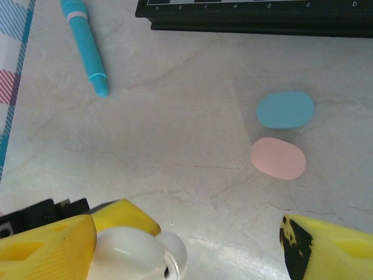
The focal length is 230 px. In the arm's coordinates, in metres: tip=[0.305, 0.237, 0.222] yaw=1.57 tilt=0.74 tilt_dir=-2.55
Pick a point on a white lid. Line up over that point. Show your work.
White lid: at (125, 253)
Spot straight below the gripper: (265, 190)
Offset right in the picture ~ -0.024 m
Offset up in the picture ~ -0.011 m
Picture right, in the arm's axes = (cos(yaw), sin(yaw)) = (cos(1.57), sin(1.57)) = (0.001, 1.000)
Picture up, in the arm's axes = (-sin(yaw), cos(yaw)) = (-1.000, 0.001)
Move = offset right * picture right + offset up * picture up = -0.024 * (0.001, 1.000) + (-0.011) * (-1.000, 0.001) = (0.011, -0.024) m
New position = tip + move = (0.305, 0.237) + (0.011, -0.024) = (0.316, 0.213) m
Length of the move = sqrt(0.011**2 + (-0.024)**2) = 0.026 m
Lined up to begin with (within 0.02 m)? 0.026 >= 0.02, so no
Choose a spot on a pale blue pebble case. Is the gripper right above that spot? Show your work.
Pale blue pebble case: at (285, 110)
Spot straight below the gripper: (265, 190)
Offset right in the picture ~ 0.031 m
Offset up in the picture ~ 0.088 m
Picture right, in the arm's axes = (cos(yaw), sin(yaw)) = (cos(1.57), sin(1.57)) = (0.001, 1.000)
Picture up, in the arm's axes = (-sin(yaw), cos(yaw)) = (-1.000, 0.001)
Move = offset right * picture right + offset up * picture up = 0.031 * (0.001, 1.000) + 0.088 * (-1.000, 0.001) = (-0.088, 0.031) m
New position = tip + move = (0.305, 0.237) + (-0.088, 0.031) = (0.217, 0.268) m
Length of the move = sqrt((-0.088)**2 + 0.031**2) = 0.093 m
Lined up (within 0.02 m)? 0.093 >= 0.02, so no
